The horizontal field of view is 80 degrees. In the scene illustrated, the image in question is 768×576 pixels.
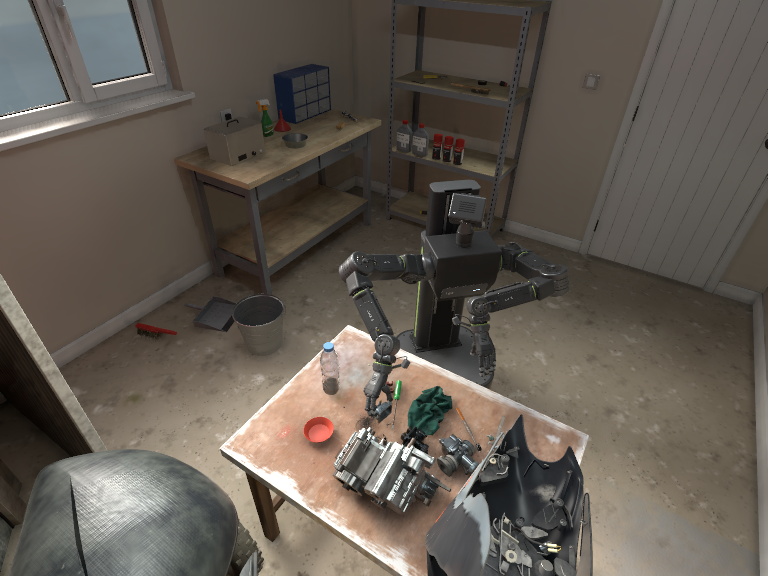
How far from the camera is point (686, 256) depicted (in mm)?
3110

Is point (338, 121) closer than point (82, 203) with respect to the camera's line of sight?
No

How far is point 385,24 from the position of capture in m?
3.41

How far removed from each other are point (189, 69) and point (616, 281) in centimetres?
303.7

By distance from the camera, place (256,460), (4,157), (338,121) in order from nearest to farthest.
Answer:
(256,460) < (4,157) < (338,121)

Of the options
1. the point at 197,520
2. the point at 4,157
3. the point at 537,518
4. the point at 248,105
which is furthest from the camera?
the point at 248,105

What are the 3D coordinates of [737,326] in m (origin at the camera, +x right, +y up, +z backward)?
(2.217, -0.241, -2.858)

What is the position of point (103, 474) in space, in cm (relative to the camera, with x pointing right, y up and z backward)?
(-67.5, -44.9, -109.8)

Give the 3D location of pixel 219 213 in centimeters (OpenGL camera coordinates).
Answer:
(-110.8, 50.2, -307.0)

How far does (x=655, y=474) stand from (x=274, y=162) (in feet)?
8.15

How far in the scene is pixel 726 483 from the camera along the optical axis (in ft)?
6.63

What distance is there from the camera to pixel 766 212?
2.74m

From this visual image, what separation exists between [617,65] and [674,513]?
2.46 m

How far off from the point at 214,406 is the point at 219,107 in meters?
1.77

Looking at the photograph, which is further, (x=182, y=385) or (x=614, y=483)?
(x=182, y=385)

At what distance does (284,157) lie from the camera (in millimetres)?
2679

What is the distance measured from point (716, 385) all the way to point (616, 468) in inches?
35.34

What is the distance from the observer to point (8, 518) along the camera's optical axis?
1.78m

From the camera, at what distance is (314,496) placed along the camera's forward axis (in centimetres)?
130.1

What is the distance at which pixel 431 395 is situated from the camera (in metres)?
1.57

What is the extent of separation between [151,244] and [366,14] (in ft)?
7.62

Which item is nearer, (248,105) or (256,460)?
(256,460)

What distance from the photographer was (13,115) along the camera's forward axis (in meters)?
2.01
